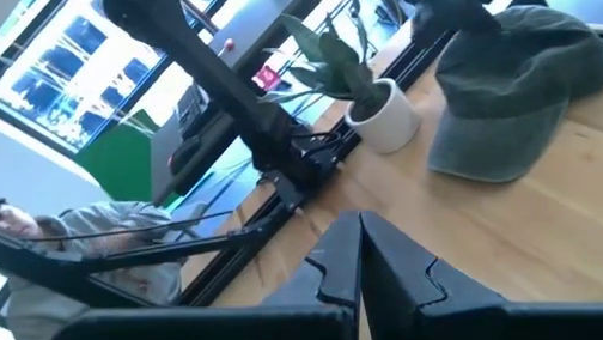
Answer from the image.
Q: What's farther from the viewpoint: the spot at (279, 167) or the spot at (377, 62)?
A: the spot at (377, 62)
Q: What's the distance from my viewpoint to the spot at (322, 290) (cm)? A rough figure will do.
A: approximately 6 centimetres
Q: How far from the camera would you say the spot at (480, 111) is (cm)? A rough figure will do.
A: approximately 46 centimetres
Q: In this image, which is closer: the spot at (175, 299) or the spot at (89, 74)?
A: the spot at (175, 299)
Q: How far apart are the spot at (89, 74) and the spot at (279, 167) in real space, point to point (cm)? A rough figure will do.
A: approximately 326 centimetres
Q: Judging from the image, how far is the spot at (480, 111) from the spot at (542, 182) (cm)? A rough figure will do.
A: approximately 11 centimetres
